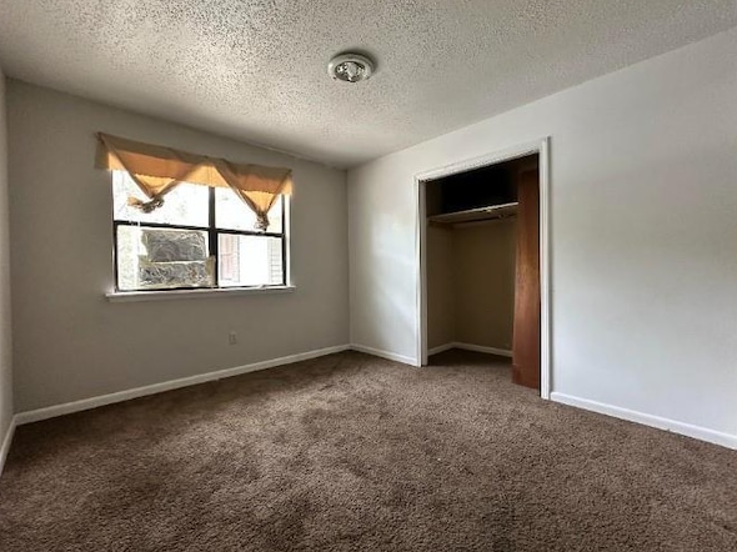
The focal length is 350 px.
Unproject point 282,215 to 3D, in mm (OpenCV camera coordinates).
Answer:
(-960, -680, 3866)

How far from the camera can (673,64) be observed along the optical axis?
211cm

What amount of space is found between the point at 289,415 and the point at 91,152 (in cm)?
248

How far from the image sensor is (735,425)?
1956mm

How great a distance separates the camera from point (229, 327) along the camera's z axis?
11.1 ft

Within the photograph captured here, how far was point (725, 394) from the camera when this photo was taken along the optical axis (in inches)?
78.1

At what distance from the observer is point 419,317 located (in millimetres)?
3658

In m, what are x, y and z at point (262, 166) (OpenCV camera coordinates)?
(-1.10, -1.14, 3.58)

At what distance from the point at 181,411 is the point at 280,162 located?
2.58m

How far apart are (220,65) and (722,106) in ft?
9.73

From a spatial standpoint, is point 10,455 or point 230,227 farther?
point 230,227

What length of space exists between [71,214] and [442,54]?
283 centimetres

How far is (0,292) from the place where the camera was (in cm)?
198

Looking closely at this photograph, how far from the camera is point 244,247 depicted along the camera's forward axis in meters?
3.59

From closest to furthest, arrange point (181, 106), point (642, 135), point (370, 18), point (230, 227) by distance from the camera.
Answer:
point (370, 18) < point (642, 135) < point (181, 106) < point (230, 227)

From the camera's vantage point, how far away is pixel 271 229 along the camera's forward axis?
3791 mm

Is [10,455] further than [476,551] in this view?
Yes

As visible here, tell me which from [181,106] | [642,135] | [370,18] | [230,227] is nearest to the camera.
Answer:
[370,18]

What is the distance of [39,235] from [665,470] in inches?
160

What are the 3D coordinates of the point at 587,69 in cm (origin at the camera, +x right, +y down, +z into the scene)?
(145, -137, 229)

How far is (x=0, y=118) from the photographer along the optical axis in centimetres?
211

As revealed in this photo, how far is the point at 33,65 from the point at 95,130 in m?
0.52
